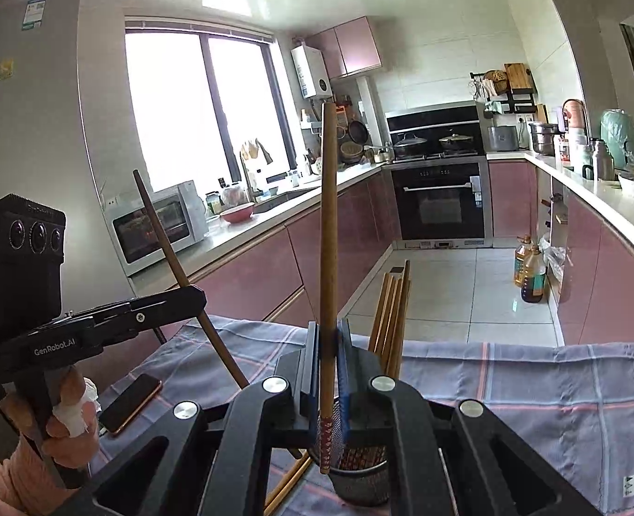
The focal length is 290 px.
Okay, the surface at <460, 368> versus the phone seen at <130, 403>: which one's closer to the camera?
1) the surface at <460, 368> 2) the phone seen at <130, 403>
1

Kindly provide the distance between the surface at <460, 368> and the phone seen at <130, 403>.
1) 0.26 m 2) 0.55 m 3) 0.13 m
2

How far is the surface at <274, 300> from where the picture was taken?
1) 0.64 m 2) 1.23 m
2

